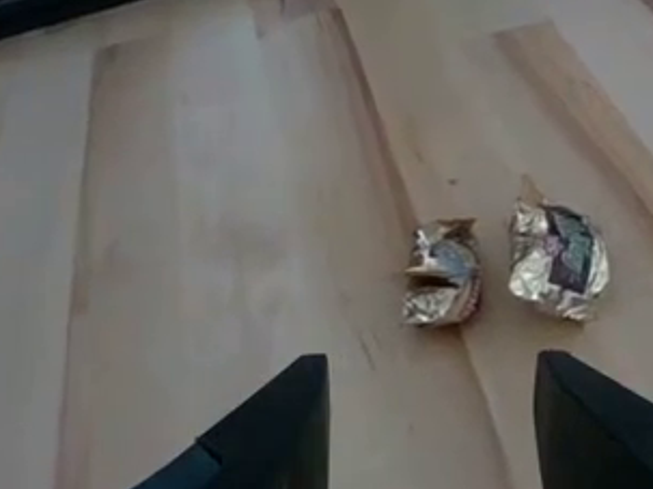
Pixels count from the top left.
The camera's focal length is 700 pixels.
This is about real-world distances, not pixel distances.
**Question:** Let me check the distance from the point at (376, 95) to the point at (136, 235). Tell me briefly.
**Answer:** About 12.3 centimetres apart.

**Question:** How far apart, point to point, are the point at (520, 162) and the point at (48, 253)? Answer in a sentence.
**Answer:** I get 19.7 centimetres.

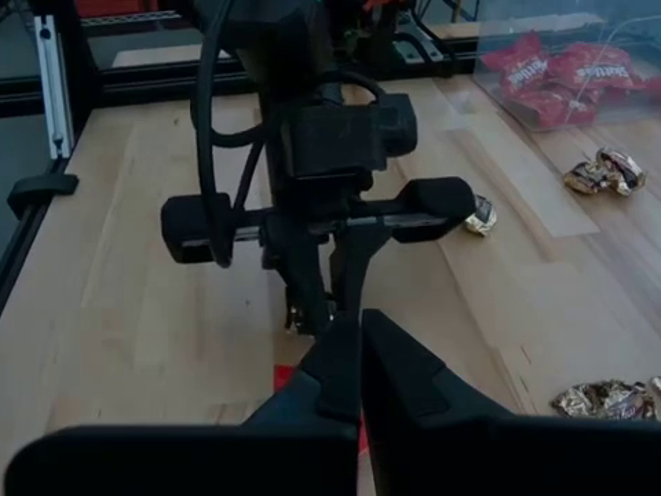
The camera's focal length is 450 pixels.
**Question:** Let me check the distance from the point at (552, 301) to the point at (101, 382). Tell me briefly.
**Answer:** About 30.9 centimetres apart.

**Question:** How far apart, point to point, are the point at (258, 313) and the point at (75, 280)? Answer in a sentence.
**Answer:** I get 14.9 centimetres.

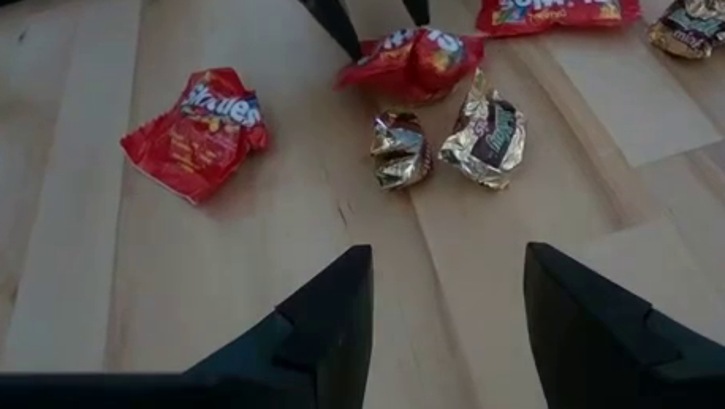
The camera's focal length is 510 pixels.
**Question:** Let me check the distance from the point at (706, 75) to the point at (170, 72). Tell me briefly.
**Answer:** About 29.0 centimetres apart.

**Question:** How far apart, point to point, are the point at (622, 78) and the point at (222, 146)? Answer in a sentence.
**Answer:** I get 19.4 centimetres.

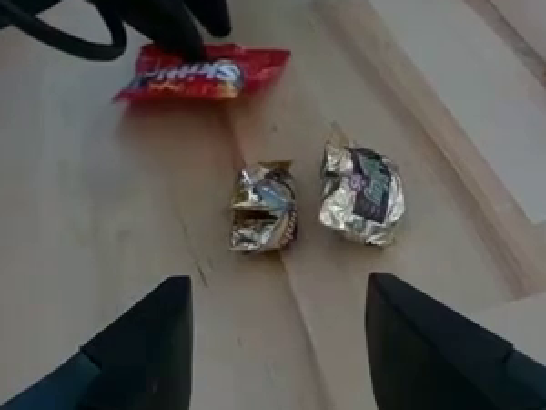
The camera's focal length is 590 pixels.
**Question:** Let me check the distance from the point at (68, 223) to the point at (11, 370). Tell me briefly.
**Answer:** About 6.9 centimetres apart.

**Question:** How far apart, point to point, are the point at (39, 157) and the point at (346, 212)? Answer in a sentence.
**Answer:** I get 15.7 centimetres.

